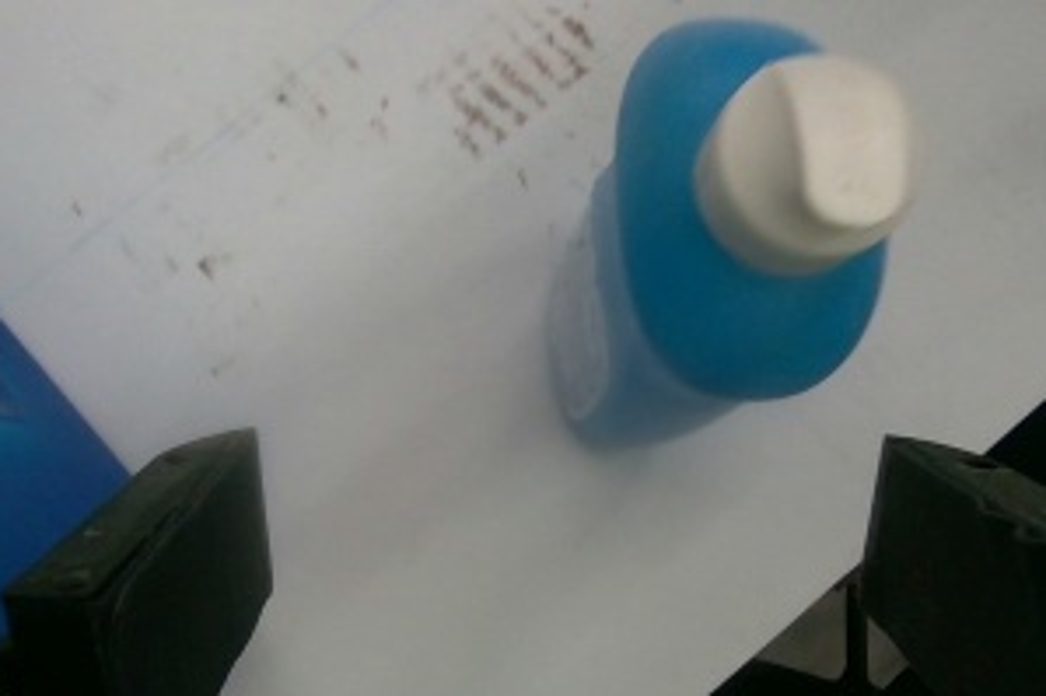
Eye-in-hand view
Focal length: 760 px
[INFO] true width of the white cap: 3.1 cm
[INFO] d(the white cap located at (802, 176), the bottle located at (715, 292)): 2.9 cm
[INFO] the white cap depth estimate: 10.9 cm
